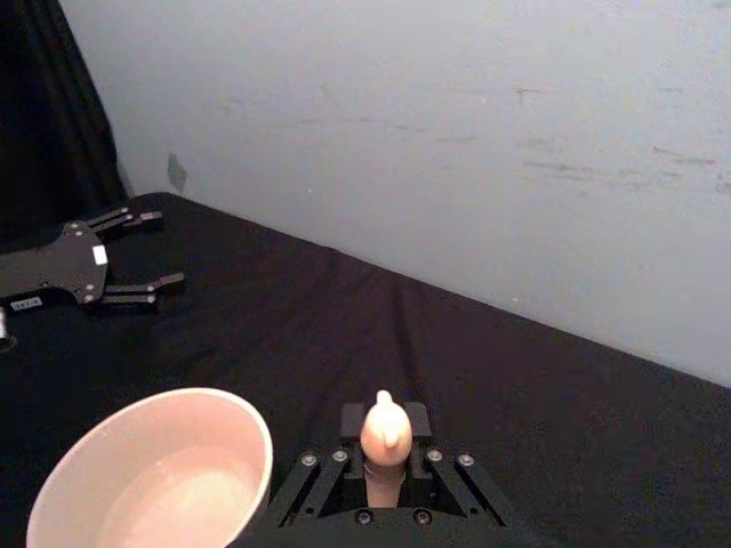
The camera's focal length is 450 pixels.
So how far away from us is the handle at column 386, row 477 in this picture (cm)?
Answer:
The handle at column 386, row 477 sits about 14.4 centimeters away.
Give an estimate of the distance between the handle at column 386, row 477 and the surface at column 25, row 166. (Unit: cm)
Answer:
Around 97.0 centimeters.
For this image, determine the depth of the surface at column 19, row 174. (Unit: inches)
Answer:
Depth: 32.4 inches.
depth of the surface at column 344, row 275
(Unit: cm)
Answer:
Its depth is about 54.8 centimeters.
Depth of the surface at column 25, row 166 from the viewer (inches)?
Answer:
Somewhere near 32.6 inches.
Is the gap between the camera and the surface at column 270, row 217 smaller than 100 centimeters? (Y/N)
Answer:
Y
